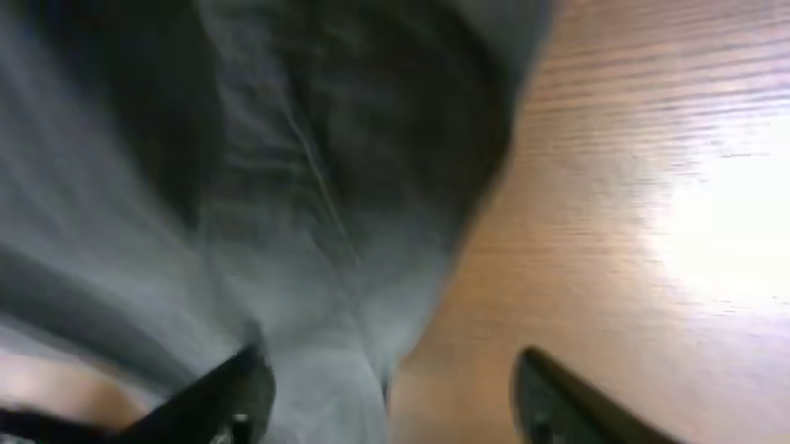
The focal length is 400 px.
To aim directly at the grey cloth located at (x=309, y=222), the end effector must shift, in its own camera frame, up.
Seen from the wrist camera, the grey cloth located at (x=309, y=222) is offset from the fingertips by one inch left.
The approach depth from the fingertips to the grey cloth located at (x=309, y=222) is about two inches.
